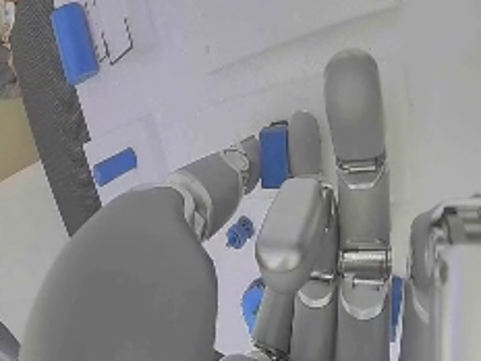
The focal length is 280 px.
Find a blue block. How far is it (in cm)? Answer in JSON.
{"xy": [71, 30], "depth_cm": 21.8}
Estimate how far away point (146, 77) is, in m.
0.21
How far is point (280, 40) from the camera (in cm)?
12.4
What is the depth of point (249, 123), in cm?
15.9
